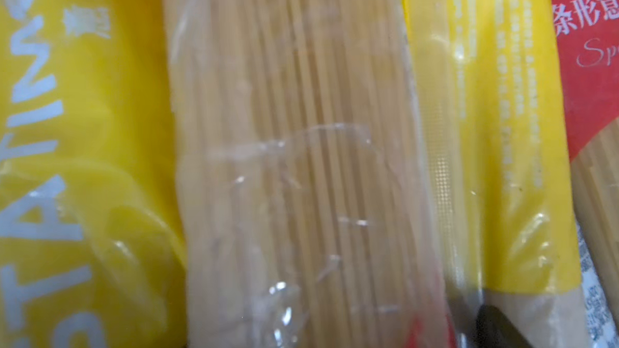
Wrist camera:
- Horizontally, is the yellow lettered pack at (47, 157) on the left of the gripper? Reply YES or NO.
= YES.
- To head to the yellow lettered pack at (47, 157), should the yellow-ended pack at (478, 77) move down or up in the image?
= down
- Horizontally in the photo, is the path from the yellow-ended pack at (478, 77) to the yellow lettered pack at (47, 157) to the right or to the left?
= left
- If the gripper were moved 4 cm forward, would its fingertips stop short of the yellow-ended pack at (478, 77)? Reply YES or NO.
= NO.
